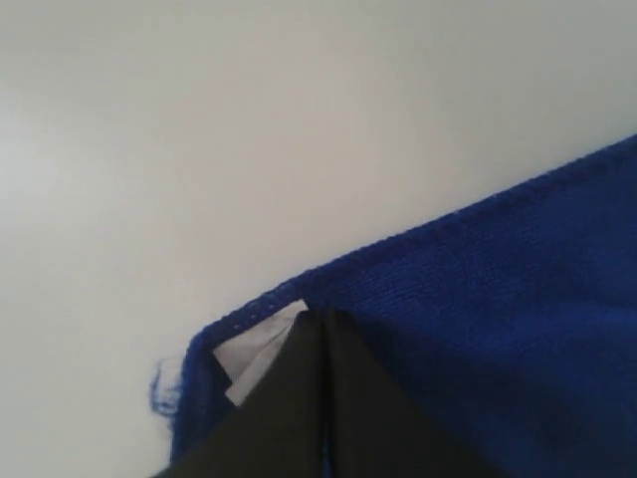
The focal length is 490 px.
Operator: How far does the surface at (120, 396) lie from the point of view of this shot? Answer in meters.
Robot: 0.138 meters
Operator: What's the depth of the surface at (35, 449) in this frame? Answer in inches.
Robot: 5.4 inches
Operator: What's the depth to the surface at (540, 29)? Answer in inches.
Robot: 5.4 inches
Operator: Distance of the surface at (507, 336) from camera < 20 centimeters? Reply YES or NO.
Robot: YES
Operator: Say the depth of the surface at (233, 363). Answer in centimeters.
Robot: 13.0 centimeters
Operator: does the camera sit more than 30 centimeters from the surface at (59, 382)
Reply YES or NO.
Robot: NO
